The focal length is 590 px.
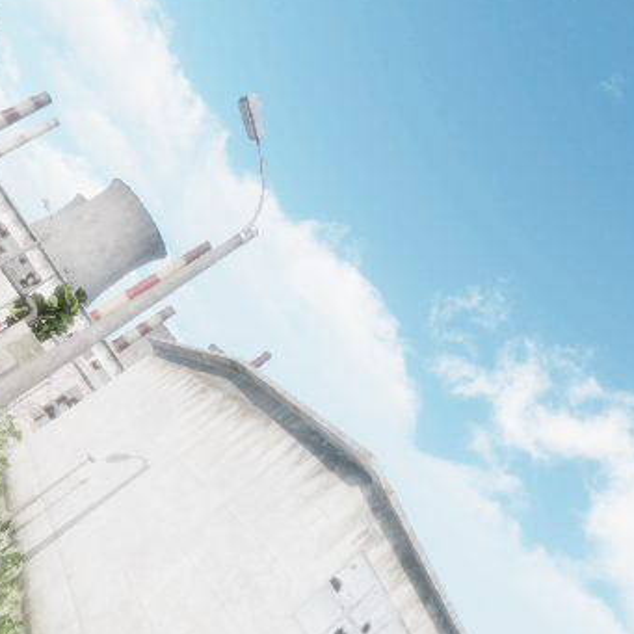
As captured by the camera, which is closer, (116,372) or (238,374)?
(238,374)

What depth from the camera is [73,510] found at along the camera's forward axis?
55.7 feet

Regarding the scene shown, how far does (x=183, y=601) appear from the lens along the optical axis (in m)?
11.7

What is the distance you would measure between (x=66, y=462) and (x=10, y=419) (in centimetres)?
1252

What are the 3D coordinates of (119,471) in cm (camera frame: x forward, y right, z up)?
(1787, -621, -486)

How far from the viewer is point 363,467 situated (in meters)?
13.0

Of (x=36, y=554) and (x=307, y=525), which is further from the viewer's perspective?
(x=36, y=554)

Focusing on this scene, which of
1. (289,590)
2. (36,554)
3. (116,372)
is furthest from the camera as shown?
(116,372)

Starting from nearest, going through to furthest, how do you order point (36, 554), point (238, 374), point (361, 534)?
point (361, 534), point (36, 554), point (238, 374)

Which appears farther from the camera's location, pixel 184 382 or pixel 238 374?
pixel 184 382

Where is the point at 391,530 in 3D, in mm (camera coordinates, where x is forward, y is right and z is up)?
(13331, 1603, -4849)

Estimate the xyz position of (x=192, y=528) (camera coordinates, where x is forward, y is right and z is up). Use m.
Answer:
(13.74, -3.02, -5.09)

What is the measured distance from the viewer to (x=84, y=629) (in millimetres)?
12211

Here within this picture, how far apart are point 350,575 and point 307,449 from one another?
13.2m

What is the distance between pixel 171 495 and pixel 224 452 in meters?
1.80

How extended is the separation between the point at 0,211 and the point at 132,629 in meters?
59.7

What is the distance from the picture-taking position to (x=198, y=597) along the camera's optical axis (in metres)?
11.7

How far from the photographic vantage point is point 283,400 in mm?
16672

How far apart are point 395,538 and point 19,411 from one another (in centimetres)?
2701

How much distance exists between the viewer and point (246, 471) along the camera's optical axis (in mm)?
14922

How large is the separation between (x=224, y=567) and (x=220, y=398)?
7.71m

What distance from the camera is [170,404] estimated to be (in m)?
20.7

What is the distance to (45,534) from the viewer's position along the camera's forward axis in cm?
1644
